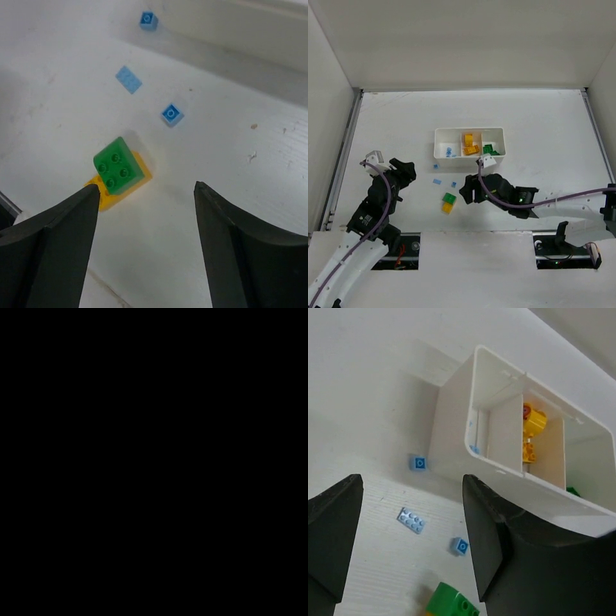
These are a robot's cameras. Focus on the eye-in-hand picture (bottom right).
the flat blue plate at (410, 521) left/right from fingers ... left: 1.3 centimeters
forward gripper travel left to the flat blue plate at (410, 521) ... 5.7 centimeters
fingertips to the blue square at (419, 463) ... 19.3 centimeters
